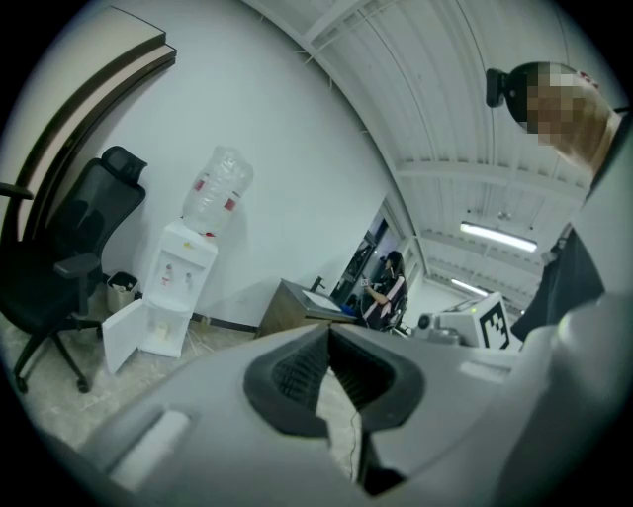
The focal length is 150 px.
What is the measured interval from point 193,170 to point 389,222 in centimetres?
304.7

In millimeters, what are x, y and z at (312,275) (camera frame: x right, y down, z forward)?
(-99, 276, 1663)

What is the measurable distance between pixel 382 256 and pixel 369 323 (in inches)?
76.70

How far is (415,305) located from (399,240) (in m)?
2.304

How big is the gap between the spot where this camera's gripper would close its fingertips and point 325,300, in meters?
1.368

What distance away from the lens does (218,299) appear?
108.3 centimetres

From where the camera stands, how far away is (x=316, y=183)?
1.372m

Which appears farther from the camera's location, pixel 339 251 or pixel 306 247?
pixel 339 251

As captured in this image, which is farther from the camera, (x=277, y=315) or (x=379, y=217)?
(x=379, y=217)

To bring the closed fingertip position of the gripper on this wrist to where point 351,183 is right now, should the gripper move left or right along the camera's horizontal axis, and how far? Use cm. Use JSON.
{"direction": "right", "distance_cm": 35.4}

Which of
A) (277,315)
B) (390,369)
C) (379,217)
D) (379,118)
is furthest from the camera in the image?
(379,217)

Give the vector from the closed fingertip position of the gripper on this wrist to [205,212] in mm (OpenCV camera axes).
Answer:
(-570, -243, 495)

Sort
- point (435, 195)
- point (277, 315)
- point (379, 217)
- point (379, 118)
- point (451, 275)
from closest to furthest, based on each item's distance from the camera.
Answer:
point (277, 315) < point (379, 118) < point (435, 195) < point (379, 217) < point (451, 275)

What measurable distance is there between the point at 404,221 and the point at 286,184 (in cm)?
266.0

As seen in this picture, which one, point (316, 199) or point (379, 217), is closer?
point (316, 199)

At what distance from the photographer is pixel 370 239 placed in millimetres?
2713

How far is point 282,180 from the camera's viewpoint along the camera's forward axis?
116.5 cm

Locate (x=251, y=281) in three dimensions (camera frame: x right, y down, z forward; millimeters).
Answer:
(-615, 270, 1241)

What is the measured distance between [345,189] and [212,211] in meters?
1.384

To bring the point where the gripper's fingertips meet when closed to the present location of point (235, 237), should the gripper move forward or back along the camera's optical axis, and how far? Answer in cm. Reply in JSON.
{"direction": "forward", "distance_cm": 95.4}

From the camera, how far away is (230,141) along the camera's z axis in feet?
2.736

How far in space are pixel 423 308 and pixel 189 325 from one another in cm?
526.1

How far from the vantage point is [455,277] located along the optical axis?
3.397m

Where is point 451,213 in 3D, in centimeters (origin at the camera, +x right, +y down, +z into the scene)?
(234.7, -68.4, 212.7)

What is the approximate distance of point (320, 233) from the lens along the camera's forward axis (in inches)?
61.97

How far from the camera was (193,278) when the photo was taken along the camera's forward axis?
0.598 meters

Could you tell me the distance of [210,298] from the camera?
40.84 inches
